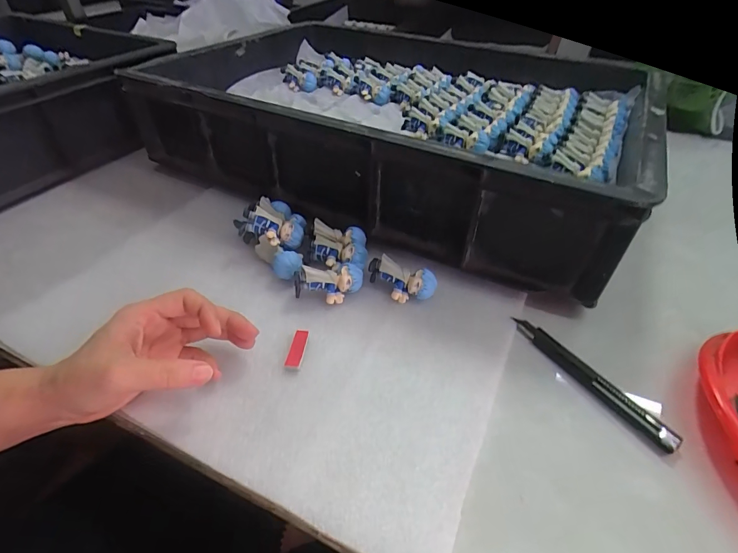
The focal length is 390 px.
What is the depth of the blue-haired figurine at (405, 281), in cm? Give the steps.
Endpoints: (367, 268), (434, 292)
Real size ≈ 6.6 cm
Size in pixels = sqrt((434 - 367)^2 + (292 - 268)^2) = 71 px
Distance from the camera = focal length * real size / size in pixels = 390 * 6.6 / 71 = 36.3 cm
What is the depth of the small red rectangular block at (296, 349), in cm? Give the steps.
Endpoints: (303, 329), (290, 369)
Real size ≈ 3.4 cm
Size in pixels = sqrt((303 - 290)^2 + (369 - 329)^2) = 42 px
Distance from the camera = focal length * real size / size in pixels = 390 * 3.4 / 42 = 31.6 cm
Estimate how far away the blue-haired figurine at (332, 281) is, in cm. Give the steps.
Endpoints: (294, 284), (362, 282)
Real size ≈ 6.3 cm
Size in pixels = sqrt((362 - 294)^2 + (284 - 282)^2) = 68 px
Distance from the camera = focal length * real size / size in pixels = 390 * 6.3 / 68 = 36.1 cm
